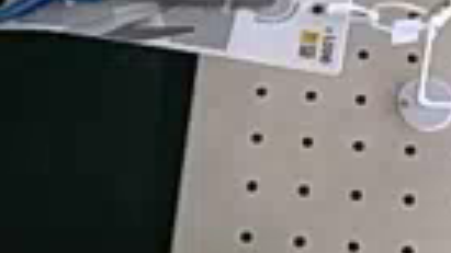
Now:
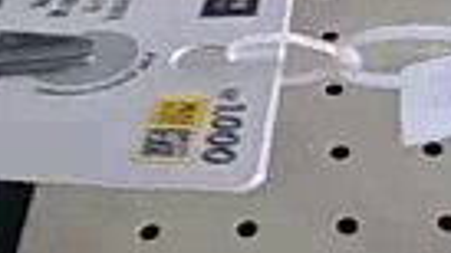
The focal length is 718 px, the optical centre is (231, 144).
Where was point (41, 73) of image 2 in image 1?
[254, 7]
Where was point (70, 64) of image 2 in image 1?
[265, 4]
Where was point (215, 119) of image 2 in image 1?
[324, 42]
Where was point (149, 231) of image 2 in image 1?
hidden
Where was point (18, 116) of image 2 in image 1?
[249, 31]
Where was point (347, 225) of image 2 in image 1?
[363, 53]
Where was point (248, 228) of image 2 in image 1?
hidden
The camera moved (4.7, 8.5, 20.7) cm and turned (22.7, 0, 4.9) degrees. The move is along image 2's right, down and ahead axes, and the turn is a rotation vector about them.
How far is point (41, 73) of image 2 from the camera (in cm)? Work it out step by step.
In image 1: (254, 7)
Lens distortion: small
With the camera's turn undone = (254, 7) rotated by (-22.7, 0, -4.9) degrees = (255, 293)
Disparity in y = 293 - 73 = 220 px
Pixels from centre = 293 - 144 = 149 px
Depth = (focal length × move down - pixels from centre × move ahead) / disparity = (718 × 8.5 - 149 × 20.7) / 220 = (6103 - 3084.3) / 220 = 3018.7 / 220 = 13.7 cm
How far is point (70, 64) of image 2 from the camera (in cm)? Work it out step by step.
In image 1: (265, 4)
Lens distortion: small
With the camera's turn undone = (265, 4) rotated by (-22.7, 0, -4.9) degrees = (265, 289)
Disparity in y = 289 - 64 = 225 px
Pixels from centre = 289 - 144 = 145 px
Depth = (focal length × move down - pixels from centre × move ahead) / disparity = (718 × 8.5 - 145 × 20.7) / 225 = (6103 - 3001.5) / 225 = 3101.5 / 225 = 13.8 cm
